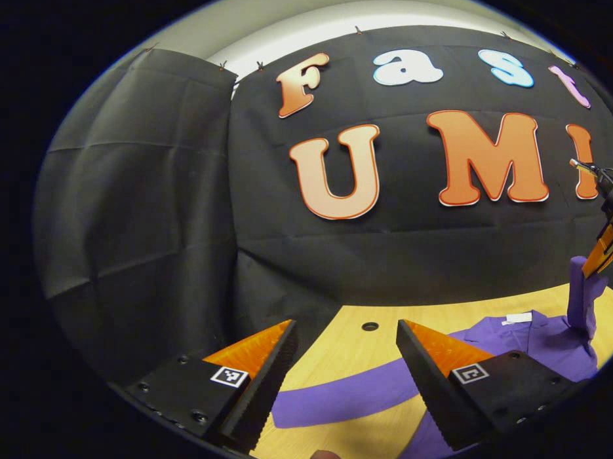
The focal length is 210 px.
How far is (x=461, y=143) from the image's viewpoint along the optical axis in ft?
1.433

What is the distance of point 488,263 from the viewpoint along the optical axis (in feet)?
1.602

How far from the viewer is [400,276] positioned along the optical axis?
0.663 meters

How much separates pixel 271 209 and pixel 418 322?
2.394ft

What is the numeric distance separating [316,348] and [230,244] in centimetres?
57.5

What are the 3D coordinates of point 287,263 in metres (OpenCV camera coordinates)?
(-0.083, 0.161, 0.870)

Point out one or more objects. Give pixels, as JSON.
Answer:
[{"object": "sleeve", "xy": [580, 294]}, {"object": "jacket", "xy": [535, 342]}]

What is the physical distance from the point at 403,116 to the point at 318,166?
34.7 centimetres

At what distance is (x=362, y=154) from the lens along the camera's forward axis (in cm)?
61.1

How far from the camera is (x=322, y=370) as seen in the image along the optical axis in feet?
1.393

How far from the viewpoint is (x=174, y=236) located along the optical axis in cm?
62.3

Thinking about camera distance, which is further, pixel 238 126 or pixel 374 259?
pixel 238 126

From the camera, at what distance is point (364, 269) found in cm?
72.4

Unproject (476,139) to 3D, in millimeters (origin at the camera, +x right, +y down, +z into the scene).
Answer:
(477, -315, 406)

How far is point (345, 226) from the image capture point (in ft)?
2.346

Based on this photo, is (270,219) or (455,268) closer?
(455,268)

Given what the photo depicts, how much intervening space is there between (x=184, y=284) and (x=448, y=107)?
1089 mm

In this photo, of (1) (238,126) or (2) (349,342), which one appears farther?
(1) (238,126)
